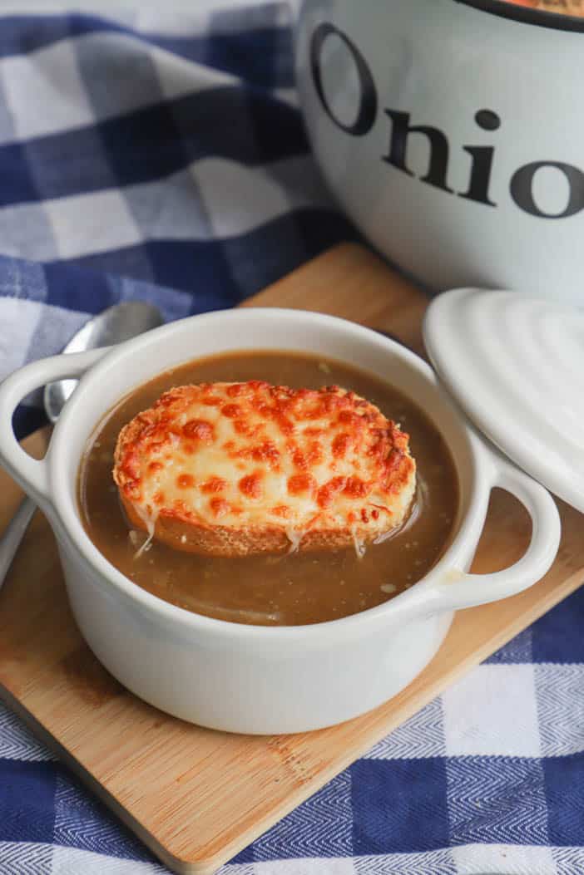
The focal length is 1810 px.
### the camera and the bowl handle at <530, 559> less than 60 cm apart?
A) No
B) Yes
B) Yes

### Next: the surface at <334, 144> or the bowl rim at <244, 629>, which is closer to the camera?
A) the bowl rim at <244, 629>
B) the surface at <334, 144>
A) the bowl rim at <244, 629>

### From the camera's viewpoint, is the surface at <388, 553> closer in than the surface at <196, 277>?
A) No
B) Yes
B) Yes

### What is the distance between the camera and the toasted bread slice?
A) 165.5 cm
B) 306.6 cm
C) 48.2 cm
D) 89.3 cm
C) 48.2 cm

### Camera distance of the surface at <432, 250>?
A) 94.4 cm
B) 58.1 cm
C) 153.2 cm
B) 58.1 cm

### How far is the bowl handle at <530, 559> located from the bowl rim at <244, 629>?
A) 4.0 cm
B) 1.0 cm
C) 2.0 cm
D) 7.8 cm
D) 7.8 cm

